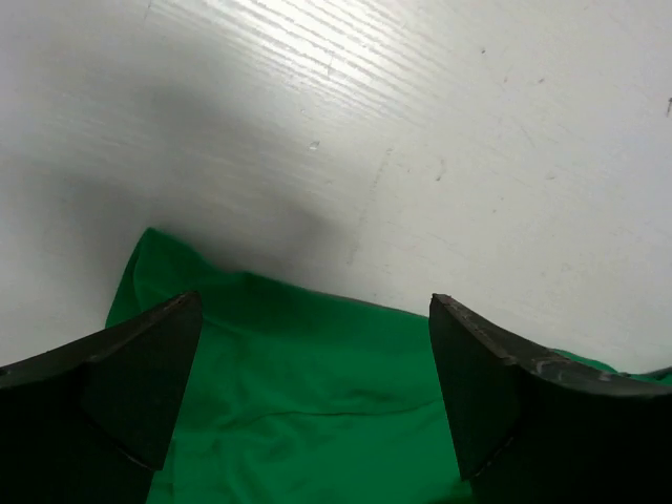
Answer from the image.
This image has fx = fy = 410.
Estimate, in the real 3D scene, the distance from point (665, 329) to point (628, 391).
[a] 13.6 inches [b] 28.6 inches
[a]

Range to point (628, 391)?
[a] 2.4 inches [b] 4.6 inches
[a]

whether point (665, 329) is farther from the viewer than point (196, 470)
[a] Yes [b] No
[a]

Check whether the distance from the camera to point (109, 79) is below 4 inches.
[a] No [b] Yes
[a]

Which is at a greater distance from the camera, point (370, 159) or point (246, 437)?
[a] point (246, 437) [b] point (370, 159)
[a]

Find the distance between point (124, 288) and the camera.
[a] 12.6 inches [b] 7.6 inches
[b]

